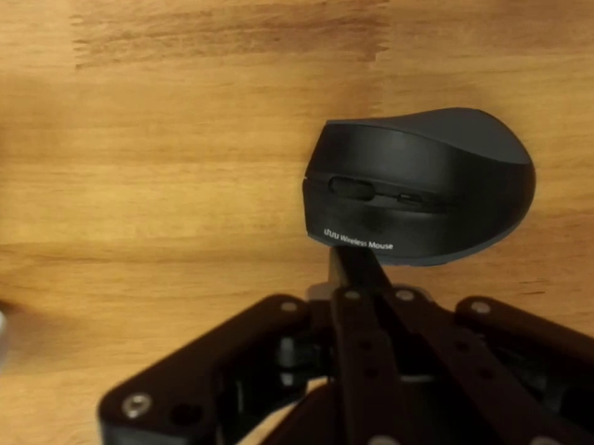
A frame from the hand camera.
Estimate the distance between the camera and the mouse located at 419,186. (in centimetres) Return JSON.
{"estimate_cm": 18.3}
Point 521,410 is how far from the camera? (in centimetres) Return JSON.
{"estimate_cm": 7.9}
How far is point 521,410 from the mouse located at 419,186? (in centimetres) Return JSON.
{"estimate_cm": 11.4}
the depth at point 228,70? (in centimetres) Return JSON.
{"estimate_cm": 19.9}
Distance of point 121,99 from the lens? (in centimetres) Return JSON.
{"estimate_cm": 19.9}
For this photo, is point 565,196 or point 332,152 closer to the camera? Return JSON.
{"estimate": "point 332,152"}
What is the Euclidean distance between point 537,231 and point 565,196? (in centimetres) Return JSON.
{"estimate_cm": 2.0}
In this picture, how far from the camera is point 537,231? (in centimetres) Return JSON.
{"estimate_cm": 23.1}
